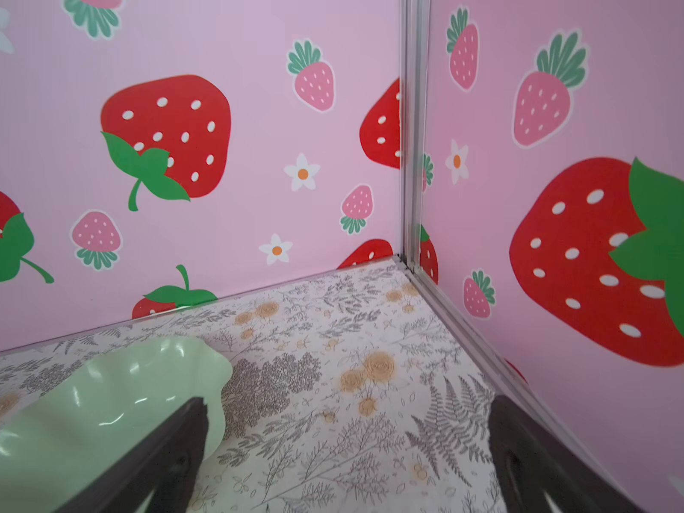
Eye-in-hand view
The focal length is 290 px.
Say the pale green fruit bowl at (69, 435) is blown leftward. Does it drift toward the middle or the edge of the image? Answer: the edge
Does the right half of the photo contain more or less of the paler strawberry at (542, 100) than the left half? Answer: more
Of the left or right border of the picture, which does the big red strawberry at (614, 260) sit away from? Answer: left
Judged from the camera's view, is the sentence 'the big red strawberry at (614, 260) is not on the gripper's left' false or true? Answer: true
